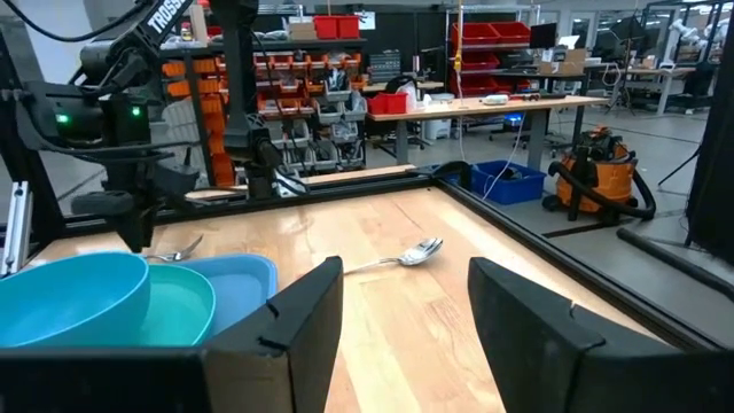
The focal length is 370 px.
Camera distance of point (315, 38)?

Point (315, 38) sits about 2.157 m away.

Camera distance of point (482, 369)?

Point (482, 369) sits about 0.333 m away.

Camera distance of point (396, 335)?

Point (396, 335) sits about 0.382 m away.

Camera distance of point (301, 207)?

Point (301, 207) sits about 0.733 m away.

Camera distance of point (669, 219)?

Point (669, 219) sits about 2.507 m away.

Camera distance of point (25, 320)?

Point (25, 320) sits about 0.344 m away.

